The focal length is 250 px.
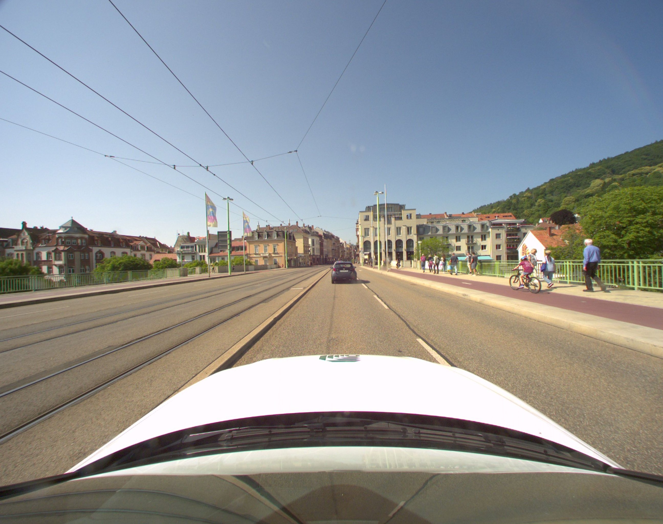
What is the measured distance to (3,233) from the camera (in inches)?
2905

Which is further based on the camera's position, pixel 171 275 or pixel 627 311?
pixel 171 275

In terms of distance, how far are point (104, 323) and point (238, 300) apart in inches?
157

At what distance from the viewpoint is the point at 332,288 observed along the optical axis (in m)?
13.8

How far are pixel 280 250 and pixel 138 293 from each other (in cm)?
5527

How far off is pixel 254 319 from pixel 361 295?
5567 mm

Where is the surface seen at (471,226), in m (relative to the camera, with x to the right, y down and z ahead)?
(37.40, -9.22, 68.60)

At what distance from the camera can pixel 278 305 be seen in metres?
8.17

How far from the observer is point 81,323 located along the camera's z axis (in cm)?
642

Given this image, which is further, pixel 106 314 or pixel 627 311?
pixel 106 314

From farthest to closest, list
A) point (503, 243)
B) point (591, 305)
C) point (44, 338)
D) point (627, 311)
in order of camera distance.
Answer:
1. point (503, 243)
2. point (591, 305)
3. point (627, 311)
4. point (44, 338)

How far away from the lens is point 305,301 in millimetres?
9331

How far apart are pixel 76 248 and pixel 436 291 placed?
321 ft

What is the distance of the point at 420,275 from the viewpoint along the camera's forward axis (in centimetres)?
2009

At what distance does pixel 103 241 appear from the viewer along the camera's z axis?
262ft

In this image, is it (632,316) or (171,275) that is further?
(171,275)

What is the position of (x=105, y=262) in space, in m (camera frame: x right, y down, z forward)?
(-63.86, 0.48, 68.76)

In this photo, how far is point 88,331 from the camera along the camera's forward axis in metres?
5.61

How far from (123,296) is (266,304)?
435 inches

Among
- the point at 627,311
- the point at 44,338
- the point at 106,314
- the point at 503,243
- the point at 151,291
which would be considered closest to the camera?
the point at 44,338

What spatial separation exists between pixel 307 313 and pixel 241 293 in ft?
19.7

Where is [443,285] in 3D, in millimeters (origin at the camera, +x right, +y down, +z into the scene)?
(5328, 1243, 12306)

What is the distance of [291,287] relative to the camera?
1423 centimetres
